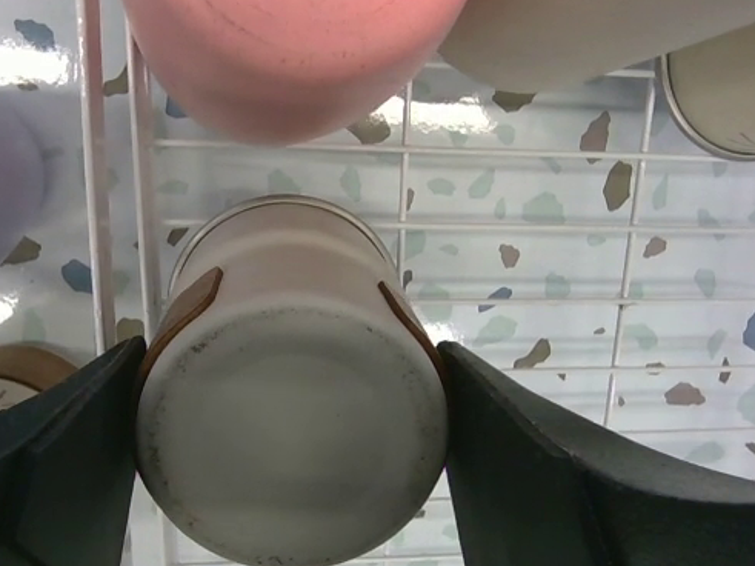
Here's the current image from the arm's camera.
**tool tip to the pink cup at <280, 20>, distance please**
That's about 0.085 m.

